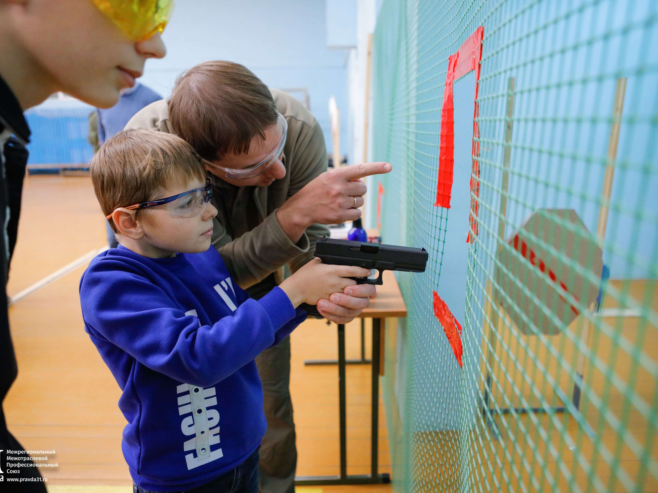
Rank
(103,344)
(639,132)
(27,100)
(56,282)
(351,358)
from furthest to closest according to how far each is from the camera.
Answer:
1. (56,282)
2. (351,358)
3. (639,132)
4. (103,344)
5. (27,100)

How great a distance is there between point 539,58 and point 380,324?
1.17m

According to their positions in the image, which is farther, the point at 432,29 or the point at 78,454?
the point at 78,454

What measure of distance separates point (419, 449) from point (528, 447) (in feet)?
2.06

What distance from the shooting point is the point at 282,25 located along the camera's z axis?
8766 mm

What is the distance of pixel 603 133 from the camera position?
37 centimetres

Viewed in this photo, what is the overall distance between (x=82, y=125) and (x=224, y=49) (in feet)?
11.0

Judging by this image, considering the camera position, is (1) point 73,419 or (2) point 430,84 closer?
(2) point 430,84

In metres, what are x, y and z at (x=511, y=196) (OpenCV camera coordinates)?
(0.18, -0.05, 0.43)

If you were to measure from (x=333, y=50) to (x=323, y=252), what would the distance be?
355 inches

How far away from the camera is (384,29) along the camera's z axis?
1.83 meters

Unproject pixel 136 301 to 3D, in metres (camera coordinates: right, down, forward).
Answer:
(-0.28, 0.08, 0.65)

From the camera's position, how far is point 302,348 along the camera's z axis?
255cm

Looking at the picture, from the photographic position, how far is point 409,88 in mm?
1148

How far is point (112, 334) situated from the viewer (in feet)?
2.14

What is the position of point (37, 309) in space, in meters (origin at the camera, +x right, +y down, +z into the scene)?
(-1.95, 0.43, 3.04)

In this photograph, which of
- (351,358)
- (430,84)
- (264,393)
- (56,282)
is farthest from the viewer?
(56,282)

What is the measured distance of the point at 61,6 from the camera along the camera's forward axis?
0.40m

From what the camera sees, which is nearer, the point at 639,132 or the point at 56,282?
the point at 639,132

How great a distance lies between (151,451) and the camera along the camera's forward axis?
0.73 metres

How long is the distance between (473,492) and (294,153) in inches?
32.0

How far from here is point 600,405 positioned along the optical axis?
28 cm

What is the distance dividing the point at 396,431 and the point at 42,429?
1443 millimetres
